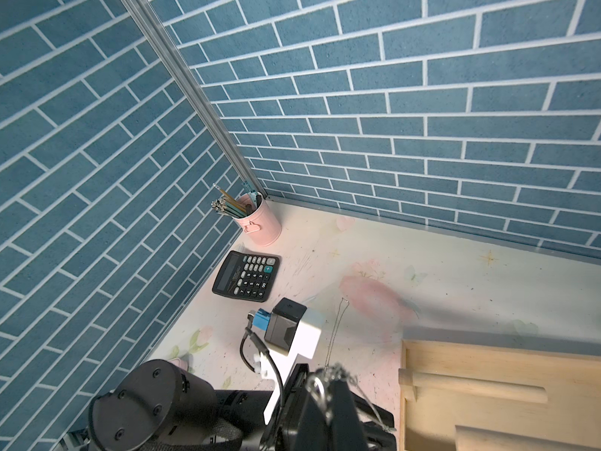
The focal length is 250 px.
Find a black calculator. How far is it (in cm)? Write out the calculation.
Position in the image: (245, 277)
Opposite edges: (242, 298), (249, 254)
Apparent size = sqrt((249 - 242)**2 + (298 - 254)**2) = 45 px
Real size ~ 11.4 cm
Distance from the camera = focal length * real size / apparent size = 250 * 11.4 / 45 = 63.3 cm
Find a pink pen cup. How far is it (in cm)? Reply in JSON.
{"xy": [260, 226], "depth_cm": 67.0}
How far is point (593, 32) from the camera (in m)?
0.272
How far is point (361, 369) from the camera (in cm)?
46.9
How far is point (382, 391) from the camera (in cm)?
44.0
